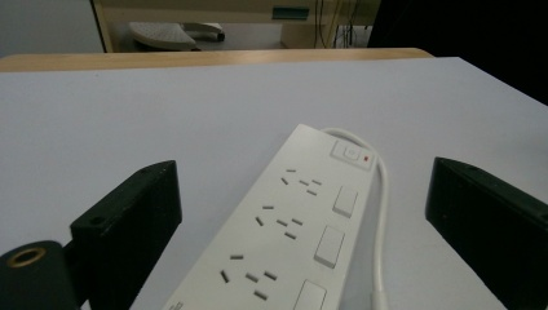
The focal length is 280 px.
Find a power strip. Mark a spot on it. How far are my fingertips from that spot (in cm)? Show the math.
Where the fingertips would meet: pixel (298, 173), depth ~ 11.4 cm
Power strip: pixel (284, 238), depth ~ 18.7 cm
Forward = object depth - fingertip depth = 18.7 - 11.4 = 7.3 cm
Right of the fingertips ~ -0.2 cm
Down from the fingertips ~ 4.8 cm
Distance = sqrt(forward**2 + right**2 + down**2) = sqrt(7.3**2 + (-0.2)**2 + 4.8**2) = 8.7 cm
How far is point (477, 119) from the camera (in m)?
0.40
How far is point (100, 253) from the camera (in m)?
0.06
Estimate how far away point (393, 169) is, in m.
0.29
